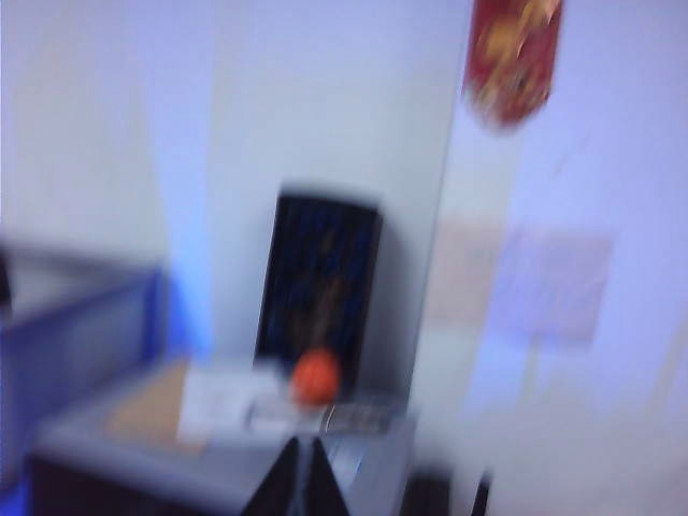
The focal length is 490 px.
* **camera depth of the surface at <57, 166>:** 118.4 centimetres.
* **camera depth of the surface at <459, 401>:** 92.4 centimetres.
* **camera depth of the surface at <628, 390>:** 86.4 centimetres.
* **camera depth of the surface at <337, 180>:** 106.6 centimetres.
